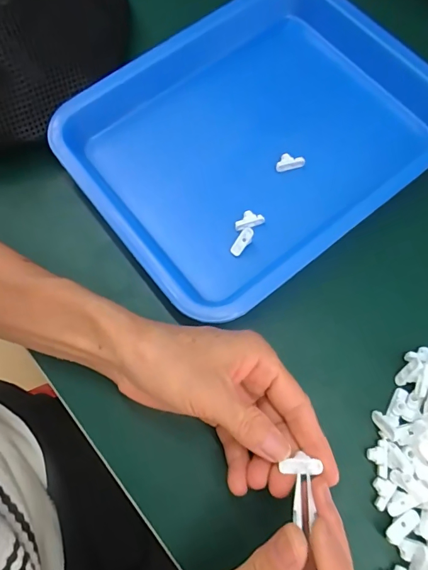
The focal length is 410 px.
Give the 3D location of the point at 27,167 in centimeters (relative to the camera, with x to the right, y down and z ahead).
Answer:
(-15.2, -9.6, 33.1)

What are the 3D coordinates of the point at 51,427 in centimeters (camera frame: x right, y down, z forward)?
(-17.5, 15.4, 43.7)

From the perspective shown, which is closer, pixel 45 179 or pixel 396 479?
pixel 396 479

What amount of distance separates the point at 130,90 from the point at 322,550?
35.2cm

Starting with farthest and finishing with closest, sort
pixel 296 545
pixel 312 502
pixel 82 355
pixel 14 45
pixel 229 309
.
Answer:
1. pixel 14 45
2. pixel 229 309
3. pixel 82 355
4. pixel 312 502
5. pixel 296 545

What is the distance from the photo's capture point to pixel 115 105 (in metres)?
0.35

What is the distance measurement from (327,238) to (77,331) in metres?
0.18

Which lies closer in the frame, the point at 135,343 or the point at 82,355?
the point at 135,343

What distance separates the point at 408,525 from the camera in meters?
0.25

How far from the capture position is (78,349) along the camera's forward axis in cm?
24.8

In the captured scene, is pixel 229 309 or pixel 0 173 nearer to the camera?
pixel 229 309

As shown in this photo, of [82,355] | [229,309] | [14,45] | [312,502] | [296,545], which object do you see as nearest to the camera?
[296,545]

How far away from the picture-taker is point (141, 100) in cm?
35.6

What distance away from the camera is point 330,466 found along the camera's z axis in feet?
0.74

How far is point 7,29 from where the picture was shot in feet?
1.00

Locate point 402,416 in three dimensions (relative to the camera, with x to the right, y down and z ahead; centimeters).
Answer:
(12.6, 8.8, 27.0)

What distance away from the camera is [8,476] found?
0.34 metres

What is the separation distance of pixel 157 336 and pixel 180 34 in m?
0.27

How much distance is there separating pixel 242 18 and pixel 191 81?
71 mm

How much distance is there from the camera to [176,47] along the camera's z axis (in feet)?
1.14

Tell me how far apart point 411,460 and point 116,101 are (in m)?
0.35

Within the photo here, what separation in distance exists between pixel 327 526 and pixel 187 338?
11.5 cm

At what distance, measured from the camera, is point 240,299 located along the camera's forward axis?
0.28m
